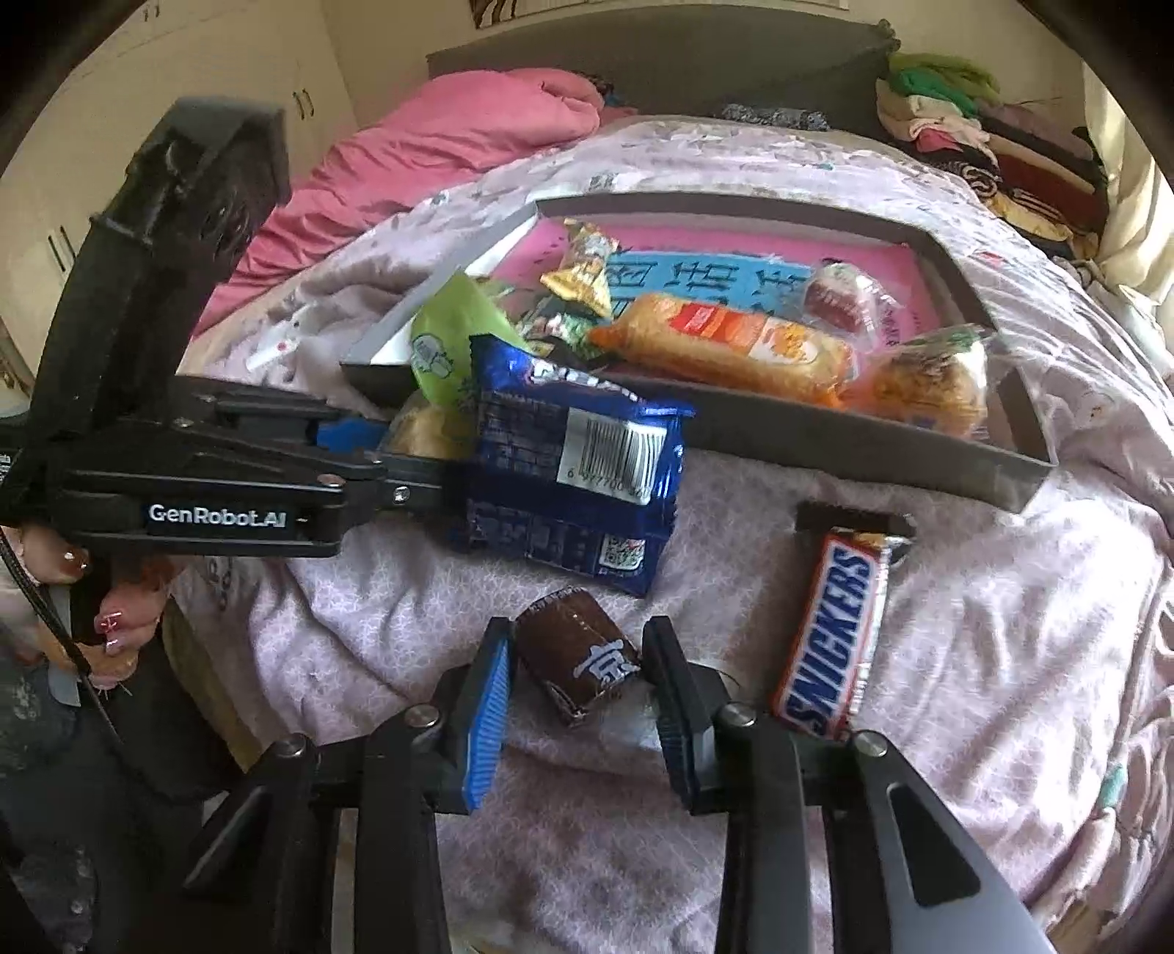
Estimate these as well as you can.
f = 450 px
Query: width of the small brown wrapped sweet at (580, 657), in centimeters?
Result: around 2.4 cm
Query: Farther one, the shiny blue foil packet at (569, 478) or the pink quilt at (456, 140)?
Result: the pink quilt
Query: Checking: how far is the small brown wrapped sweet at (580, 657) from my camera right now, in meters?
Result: around 0.098 m
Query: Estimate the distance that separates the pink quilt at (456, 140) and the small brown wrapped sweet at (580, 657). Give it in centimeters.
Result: around 83.2 cm
